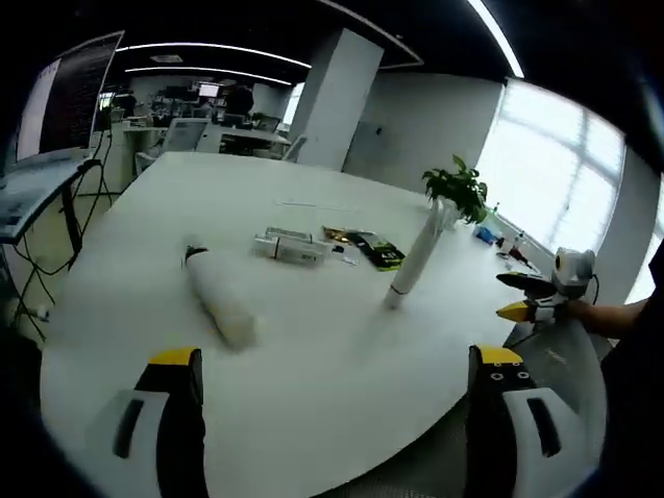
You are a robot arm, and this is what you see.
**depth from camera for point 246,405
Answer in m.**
0.151

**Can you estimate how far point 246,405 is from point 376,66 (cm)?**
379.2

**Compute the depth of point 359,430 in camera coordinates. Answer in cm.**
15.7

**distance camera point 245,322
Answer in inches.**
8.0

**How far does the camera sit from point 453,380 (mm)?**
231

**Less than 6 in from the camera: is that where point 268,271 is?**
Nope

